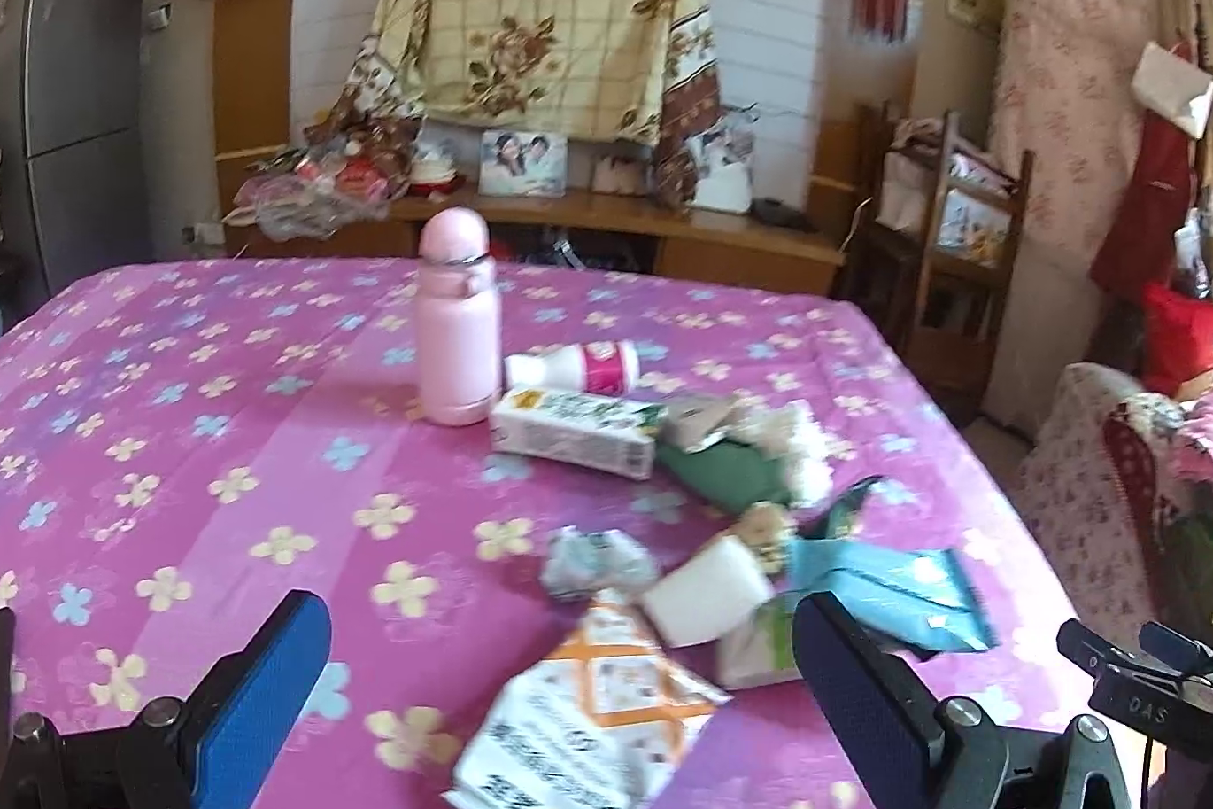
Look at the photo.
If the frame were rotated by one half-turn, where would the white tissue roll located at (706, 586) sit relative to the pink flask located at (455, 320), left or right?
left

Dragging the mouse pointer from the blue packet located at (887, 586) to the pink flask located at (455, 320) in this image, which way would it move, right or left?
left

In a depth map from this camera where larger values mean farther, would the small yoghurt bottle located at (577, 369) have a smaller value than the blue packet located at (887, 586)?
no

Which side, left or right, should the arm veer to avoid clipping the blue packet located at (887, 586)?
left

